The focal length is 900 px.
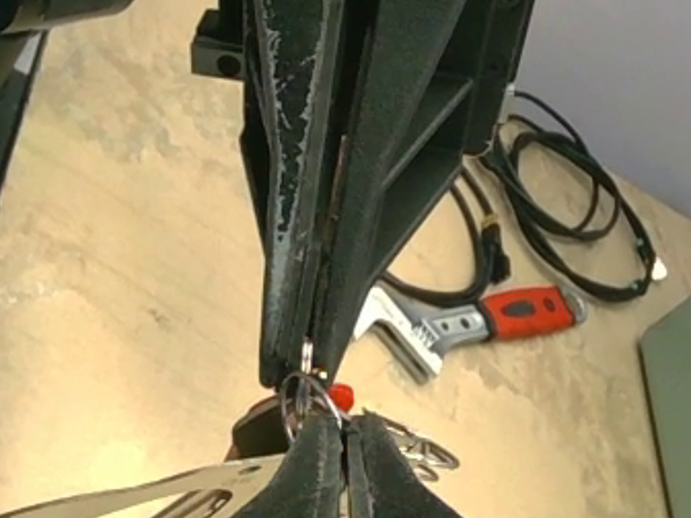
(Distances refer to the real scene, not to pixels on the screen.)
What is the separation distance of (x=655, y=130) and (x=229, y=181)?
19.80 inches

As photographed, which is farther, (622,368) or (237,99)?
(622,368)

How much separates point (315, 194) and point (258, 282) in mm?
361

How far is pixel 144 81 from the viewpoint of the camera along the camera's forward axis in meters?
0.550

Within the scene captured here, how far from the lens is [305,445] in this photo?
0.395ft

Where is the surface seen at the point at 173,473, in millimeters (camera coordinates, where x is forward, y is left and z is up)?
(421, 80, -100)

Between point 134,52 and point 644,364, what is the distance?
466 mm

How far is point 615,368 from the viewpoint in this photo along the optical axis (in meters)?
0.705

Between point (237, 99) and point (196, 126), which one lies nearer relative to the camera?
point (196, 126)

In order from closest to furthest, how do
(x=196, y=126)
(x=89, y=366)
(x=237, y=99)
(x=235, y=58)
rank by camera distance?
(x=235, y=58) → (x=89, y=366) → (x=196, y=126) → (x=237, y=99)

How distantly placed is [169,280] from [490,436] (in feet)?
0.760

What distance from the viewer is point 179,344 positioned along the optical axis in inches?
18.25

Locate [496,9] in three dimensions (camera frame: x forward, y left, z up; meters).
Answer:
(0.191, -0.033, 0.054)

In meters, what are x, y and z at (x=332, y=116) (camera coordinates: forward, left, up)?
(0.166, 0.002, 0.027)

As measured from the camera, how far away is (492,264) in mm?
663

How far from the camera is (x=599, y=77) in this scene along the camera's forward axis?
0.815 m

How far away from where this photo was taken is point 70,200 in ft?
1.538

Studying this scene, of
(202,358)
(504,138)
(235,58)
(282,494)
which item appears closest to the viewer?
(282,494)

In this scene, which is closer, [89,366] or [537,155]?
[89,366]

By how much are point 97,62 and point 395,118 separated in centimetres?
41.4

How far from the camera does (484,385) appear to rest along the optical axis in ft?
1.957

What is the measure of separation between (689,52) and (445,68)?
0.683 meters

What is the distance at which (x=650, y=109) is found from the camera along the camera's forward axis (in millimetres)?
853
